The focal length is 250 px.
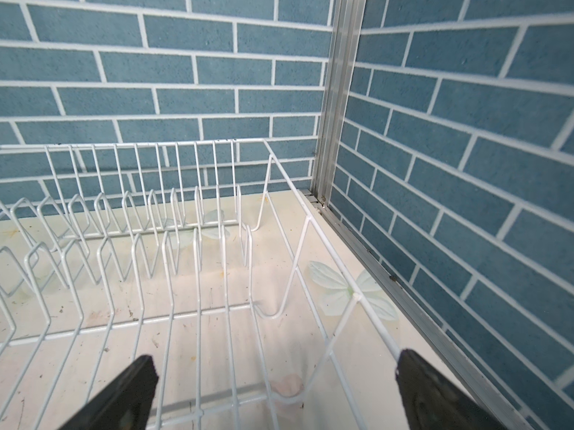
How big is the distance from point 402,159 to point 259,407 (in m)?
0.324

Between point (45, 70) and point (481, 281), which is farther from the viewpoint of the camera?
point (45, 70)

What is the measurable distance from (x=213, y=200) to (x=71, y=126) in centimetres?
23.1

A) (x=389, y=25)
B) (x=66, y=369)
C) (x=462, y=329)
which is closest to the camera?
(x=66, y=369)

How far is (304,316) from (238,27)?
0.392m

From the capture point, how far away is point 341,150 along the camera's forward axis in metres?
0.490

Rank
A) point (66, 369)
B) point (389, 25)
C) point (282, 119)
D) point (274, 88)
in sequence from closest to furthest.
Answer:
1. point (66, 369)
2. point (389, 25)
3. point (274, 88)
4. point (282, 119)

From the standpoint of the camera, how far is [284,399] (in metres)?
0.198

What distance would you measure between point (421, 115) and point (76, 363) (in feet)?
1.431

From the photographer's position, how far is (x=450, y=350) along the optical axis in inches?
11.48

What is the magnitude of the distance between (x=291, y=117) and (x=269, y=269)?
0.285 meters

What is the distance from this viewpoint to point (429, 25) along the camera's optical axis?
29.9 cm

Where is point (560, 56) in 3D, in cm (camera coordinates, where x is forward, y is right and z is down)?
(20.3, 20.5, -11.2)

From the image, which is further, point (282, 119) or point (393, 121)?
point (282, 119)

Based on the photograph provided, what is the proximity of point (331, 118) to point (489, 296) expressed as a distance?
34.8 centimetres

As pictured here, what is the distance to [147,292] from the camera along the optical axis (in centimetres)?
26.8

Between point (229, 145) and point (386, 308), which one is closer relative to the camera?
point (386, 308)

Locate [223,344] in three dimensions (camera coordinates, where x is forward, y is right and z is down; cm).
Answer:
(23.0, -6.1, 11.6)

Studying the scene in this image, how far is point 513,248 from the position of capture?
0.242m

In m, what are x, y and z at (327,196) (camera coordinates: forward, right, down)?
(0.549, 0.087, -0.036)

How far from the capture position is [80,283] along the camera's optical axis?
27.1cm

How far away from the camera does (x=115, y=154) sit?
0.391 metres

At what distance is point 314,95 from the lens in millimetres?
469
